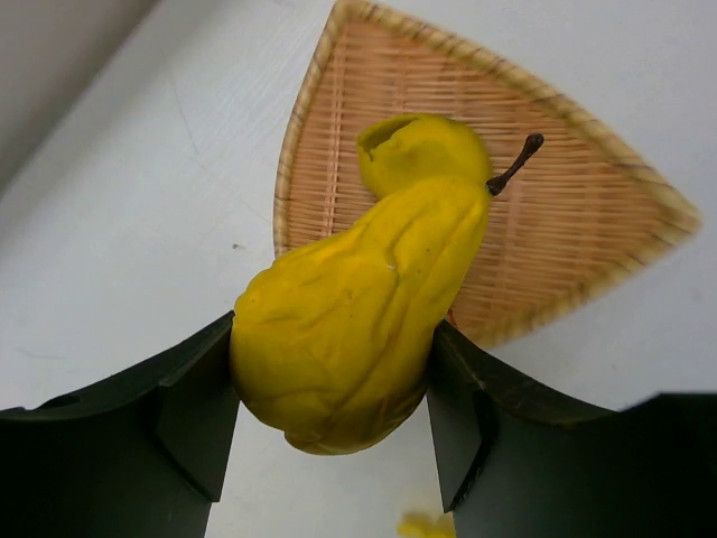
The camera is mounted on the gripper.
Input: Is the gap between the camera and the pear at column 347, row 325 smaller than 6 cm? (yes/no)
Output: no
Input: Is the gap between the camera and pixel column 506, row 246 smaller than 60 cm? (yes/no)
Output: yes
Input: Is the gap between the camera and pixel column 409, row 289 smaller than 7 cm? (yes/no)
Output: no
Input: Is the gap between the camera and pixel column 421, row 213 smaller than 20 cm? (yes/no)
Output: yes
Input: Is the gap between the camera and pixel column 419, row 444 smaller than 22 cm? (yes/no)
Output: yes
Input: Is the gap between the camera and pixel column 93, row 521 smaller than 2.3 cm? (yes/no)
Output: no
